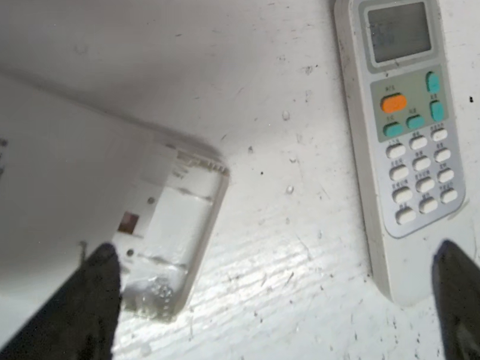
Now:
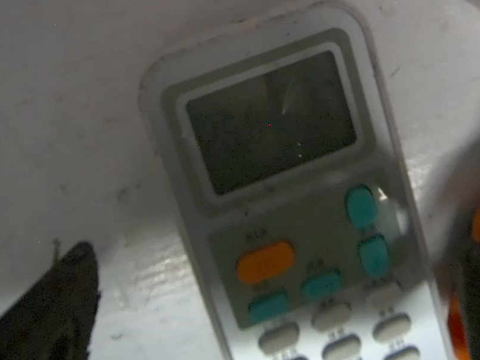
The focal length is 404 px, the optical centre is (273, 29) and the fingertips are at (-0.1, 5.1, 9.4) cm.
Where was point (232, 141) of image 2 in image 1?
[383, 36]
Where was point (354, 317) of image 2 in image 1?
[426, 145]
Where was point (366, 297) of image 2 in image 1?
[432, 134]
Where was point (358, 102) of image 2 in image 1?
[432, 30]
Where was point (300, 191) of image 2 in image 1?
[409, 69]
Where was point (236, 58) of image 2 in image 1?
out of view
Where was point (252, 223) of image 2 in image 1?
[389, 81]
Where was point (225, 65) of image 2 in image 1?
out of view
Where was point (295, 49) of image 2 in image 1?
out of view
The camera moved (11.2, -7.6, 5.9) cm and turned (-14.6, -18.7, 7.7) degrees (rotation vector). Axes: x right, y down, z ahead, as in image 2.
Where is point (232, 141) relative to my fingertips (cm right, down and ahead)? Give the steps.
Same point in image 1: (383, 36)
Lens distortion: small
Without the rotation = (383, 36) rotated by (14.6, 18.7, -7.7) degrees = (545, -106)
Parallax in x = 545 - 232 = 313 px
Pixels from centre = 545 - 273 = 272 px
Depth = (focal length * move right - pixels from centre * move ahead) / parallax = (404 * 11.2 - 272 * 5.9) / 313 = (4524.8 - 1604.8) / 313 = 2920 / 313 = 9.3 cm
Right of the camera: about -1.0 cm
Down from the camera: about 2.4 cm
Offset = (right, down, depth) - fingertips = (-1.0, 2.4, 9.3) - (-0.1, 5.1, 9.4) = (-0.9, -2.7, -0.1) cm
Between the fingers? no
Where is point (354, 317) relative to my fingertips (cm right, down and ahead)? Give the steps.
Same point in image 1: (426, 145)
Lens distortion: small
Without the rotation = (426, 145) rotated by (14.6, 18.7, -7.7) degrees = (606, 16)
Parallax in y = 16 - 317 = -301 px
Pixels from centre = 16 - 29 = -13 px
Depth = (focal length * move down - pixels from centre * move ahead) / parallax = (404 * (-7.6) - (-13) * 5.9) / (-301) = (-3070.4 - (-76.7)) / (-301) = -2993.7 / (-301) = 9.9 cm
Right of the camera: about 2.0 cm
Down from the camera: about 6.6 cm
Offset = (right, down, depth) - fingertips = (2.0, 6.6, 9.9) - (-0.1, 5.1, 9.4) = (2.1, 1.5, 0.5) cm
Between the fingers? maybe
